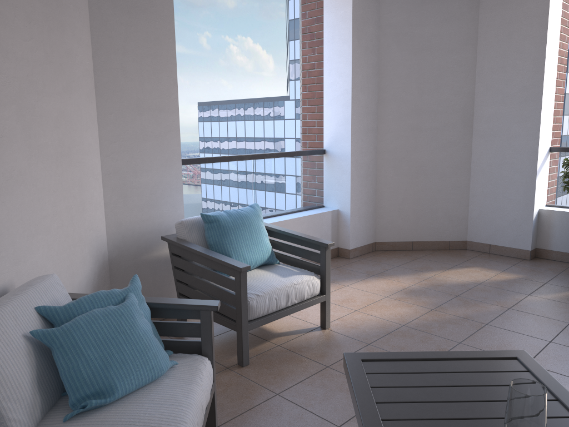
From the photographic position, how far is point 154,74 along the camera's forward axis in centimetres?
324

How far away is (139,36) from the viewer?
314cm

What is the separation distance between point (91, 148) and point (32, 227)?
832 mm

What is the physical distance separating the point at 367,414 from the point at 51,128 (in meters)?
1.95

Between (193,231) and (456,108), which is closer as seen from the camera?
(193,231)

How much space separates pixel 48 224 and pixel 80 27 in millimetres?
1173

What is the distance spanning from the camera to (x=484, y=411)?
1.53 m

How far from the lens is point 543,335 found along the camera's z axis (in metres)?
3.16

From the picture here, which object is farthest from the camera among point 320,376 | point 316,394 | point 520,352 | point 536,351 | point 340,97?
point 340,97

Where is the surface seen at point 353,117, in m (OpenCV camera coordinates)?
(0.67, -0.93, 4.80)

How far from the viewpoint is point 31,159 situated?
7.26 ft

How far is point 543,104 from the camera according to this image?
15.3 ft

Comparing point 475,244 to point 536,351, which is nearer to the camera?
point 536,351

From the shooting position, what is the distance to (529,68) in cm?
465

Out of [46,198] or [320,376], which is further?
[320,376]

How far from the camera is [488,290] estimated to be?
13.2 feet

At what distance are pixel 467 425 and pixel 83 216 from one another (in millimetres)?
2220

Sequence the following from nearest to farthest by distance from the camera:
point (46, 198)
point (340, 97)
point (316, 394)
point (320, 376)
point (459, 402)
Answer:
point (459, 402)
point (46, 198)
point (316, 394)
point (320, 376)
point (340, 97)

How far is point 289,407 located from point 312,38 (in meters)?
3.75

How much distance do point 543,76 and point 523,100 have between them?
0.27 m

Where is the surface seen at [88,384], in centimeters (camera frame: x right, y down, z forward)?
(-66, 58, 166)

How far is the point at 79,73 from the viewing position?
275cm

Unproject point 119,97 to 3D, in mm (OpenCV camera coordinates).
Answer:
(-1036, -726, 3089)
